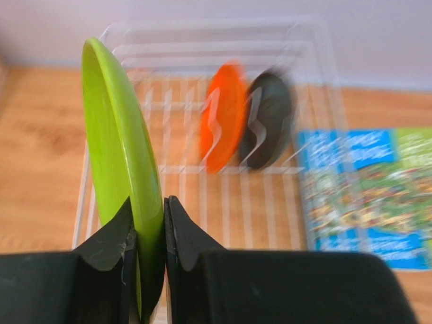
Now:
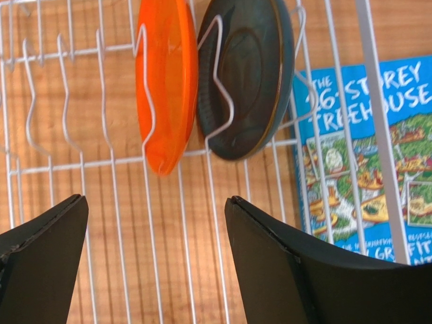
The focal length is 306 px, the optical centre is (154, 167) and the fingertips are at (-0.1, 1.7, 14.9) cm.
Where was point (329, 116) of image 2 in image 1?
[323, 157]
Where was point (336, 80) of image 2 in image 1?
[327, 137]
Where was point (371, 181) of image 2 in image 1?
[353, 199]
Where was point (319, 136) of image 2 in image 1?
[316, 168]
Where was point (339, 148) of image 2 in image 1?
[329, 176]
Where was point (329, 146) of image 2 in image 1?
[322, 175]
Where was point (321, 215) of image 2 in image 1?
[319, 217]
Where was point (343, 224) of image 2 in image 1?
[334, 225]
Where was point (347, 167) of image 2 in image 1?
[335, 189]
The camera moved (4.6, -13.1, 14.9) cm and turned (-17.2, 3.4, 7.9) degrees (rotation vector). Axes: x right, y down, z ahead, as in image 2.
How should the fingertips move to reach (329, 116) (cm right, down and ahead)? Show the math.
Match in image 1: (323, 157)
Lens distortion: small
Without the rotation = (323, 157) rotated by (17.2, -3.4, -7.9) degrees = (301, 40)
Disparity in y = 40 - 116 = -76 px
Pixels from centre = 40 - 167 = -127 px
Depth = (focal length * move down - pixels from centre * move ahead) / disparity = (306 * (-13.1) - (-127) * 14.9) / (-76) = (-4008.6 - (-1892.3)) / (-76) = -2116.3 / (-76) = 27.8 cm
Right of the camera ≈ 16.0 cm
Down from the camera ≈ -4.7 cm
From the fingertips = (right, down, depth) - fingertips = (16.0, -4.7, 27.8) - (-0.1, 1.7, 14.9) = (16.1, -6.4, 12.9) cm
Between the fingers? no
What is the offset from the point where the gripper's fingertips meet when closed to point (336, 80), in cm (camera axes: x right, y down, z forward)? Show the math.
Match in image 1: (327, 137)
Lens distortion: small
Without the rotation = (327, 137) rotated by (17.2, -3.4, -7.9) degrees = (305, 17)
Disparity in y = 17 - 80 = -63 px
Pixels from centre = 17 - 167 = -150 px
Depth = (focal length * move down - pixels from centre * move ahead) / disparity = (306 * (-13.1) - (-150) * 14.9) / (-63) = (-4008.6 - (-2235)) / (-63) = -1773.6 / (-63) = 28.2 cm
Right of the camera = (x - centre x) * depth / focal length = (336 - 154) * 28.2 / 306 = 16.8 cm
Down from the camera = (y - centre y) * depth / focal length = (80 - 167) * 28.2 / 306 = -8.0 cm
From the fingertips = (right, down, depth) - fingertips = (16.8, -8.0, 28.2) - (-0.1, 1.7, 14.9) = (16.9, -9.7, 13.3) cm
Between the fingers? no
